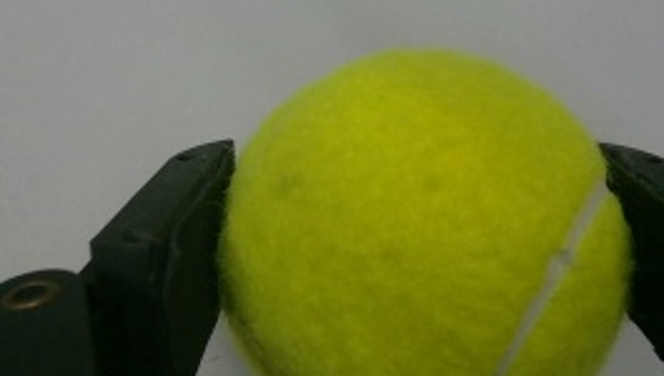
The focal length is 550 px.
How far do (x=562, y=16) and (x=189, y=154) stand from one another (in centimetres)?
12.3

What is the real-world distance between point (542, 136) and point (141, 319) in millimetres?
58

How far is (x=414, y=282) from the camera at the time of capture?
67 millimetres

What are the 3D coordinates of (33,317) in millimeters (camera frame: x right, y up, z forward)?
(-33, -14, 63)

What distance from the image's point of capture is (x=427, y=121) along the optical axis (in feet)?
0.238

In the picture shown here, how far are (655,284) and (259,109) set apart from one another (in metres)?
0.108

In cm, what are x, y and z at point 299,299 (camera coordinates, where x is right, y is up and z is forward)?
(-0.4, -1.5, 7.3)

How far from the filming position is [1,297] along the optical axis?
67 mm

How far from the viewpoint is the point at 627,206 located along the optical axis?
8.2cm

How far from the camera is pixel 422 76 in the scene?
0.079m

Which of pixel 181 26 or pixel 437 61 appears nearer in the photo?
pixel 437 61

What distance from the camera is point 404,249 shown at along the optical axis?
68mm

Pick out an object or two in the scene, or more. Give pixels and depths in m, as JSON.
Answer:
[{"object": "tennis ball", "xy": [422, 244], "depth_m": 0.067}]

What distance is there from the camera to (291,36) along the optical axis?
16.0cm

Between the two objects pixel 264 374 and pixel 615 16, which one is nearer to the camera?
pixel 264 374

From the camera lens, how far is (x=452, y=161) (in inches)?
2.75

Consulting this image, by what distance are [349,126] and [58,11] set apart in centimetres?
13.3

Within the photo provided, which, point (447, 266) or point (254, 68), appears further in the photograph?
point (254, 68)
